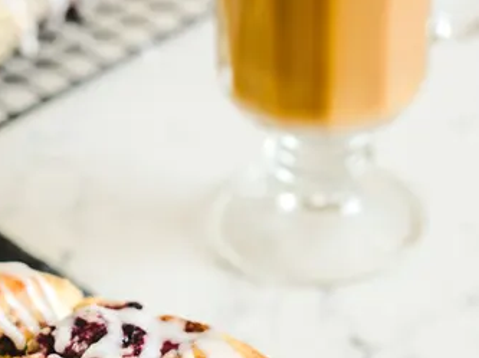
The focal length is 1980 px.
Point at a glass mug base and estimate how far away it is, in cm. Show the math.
Pixel: (314, 213)
Edges: (210, 223), (419, 204)
Size in pixels = √((419 - 210)² + (223 - 204)²) = 210 px
Physical size ≈ 6.6 cm
Depth = focal length × physical size / size in pixels = 1980 × 6.6 / 210 = 62.2 cm
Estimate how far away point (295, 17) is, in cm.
54.8
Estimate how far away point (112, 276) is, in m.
0.611
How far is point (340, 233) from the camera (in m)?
0.619
